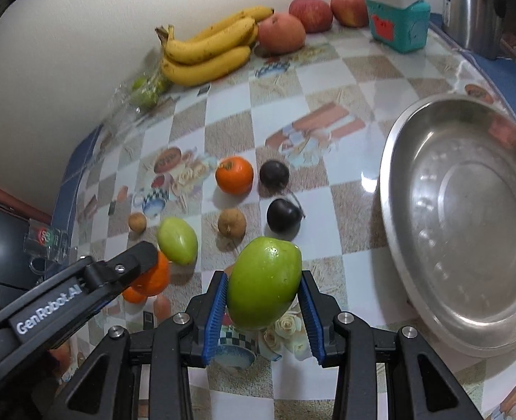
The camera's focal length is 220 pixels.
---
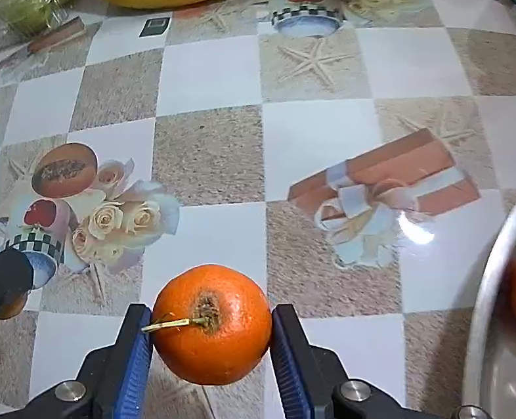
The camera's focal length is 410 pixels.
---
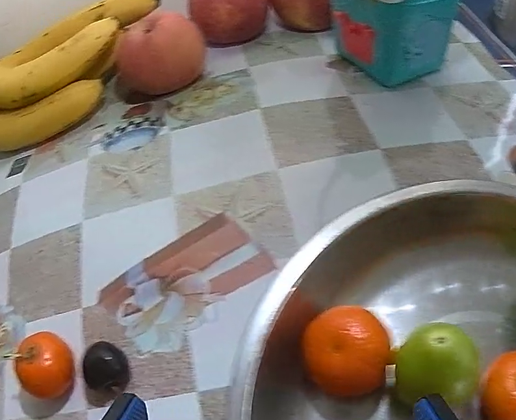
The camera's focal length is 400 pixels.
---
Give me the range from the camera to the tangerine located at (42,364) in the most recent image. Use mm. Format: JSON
{"estimate_mm": 169}
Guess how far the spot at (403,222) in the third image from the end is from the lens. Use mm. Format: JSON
{"estimate_mm": 147}
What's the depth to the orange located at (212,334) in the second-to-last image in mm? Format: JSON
{"estimate_mm": 102}
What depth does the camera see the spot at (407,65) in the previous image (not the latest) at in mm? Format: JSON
{"estimate_mm": 228}
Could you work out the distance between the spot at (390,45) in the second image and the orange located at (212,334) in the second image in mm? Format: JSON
{"estimate_mm": 216}
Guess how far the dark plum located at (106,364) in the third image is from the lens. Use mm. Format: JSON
{"estimate_mm": 175}
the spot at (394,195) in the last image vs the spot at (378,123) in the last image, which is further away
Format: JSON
{"estimate": "spot at (378,123) in the last image"}
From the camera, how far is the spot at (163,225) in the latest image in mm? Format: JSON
{"estimate_mm": 235}
